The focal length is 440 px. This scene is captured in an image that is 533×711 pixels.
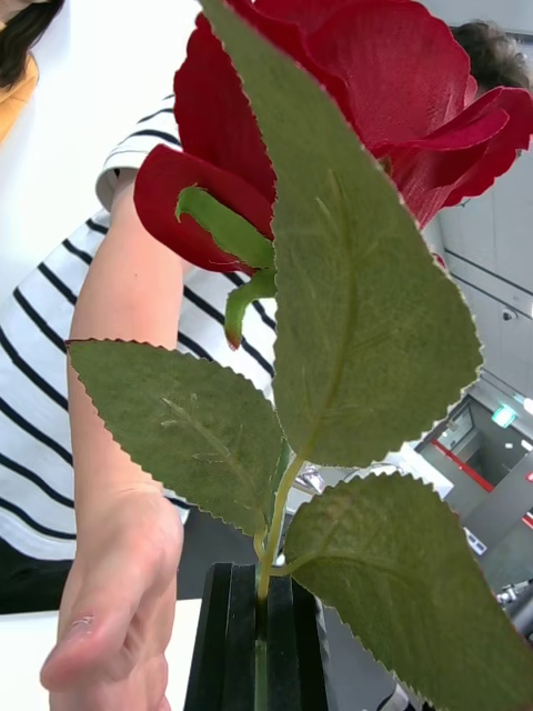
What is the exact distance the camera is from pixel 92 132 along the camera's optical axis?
1.525m

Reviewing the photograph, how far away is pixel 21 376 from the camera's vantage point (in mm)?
577

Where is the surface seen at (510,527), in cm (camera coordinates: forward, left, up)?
(471.1, -269.0, -187.4)

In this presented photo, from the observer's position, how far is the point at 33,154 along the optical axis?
56.49 inches

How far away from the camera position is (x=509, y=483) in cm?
484.0

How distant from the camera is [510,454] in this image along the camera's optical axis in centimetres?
499.9

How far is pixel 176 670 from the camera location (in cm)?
63.7

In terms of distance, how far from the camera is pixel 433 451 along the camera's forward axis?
5.057 m

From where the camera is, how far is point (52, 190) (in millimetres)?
1548

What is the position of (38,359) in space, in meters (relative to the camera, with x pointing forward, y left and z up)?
(0.574, 0.299, -0.005)

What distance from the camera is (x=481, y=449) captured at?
16.553ft

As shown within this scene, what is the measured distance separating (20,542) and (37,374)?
25.9 cm

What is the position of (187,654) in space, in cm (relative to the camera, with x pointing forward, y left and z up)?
(68.2, 12.1, -47.4)
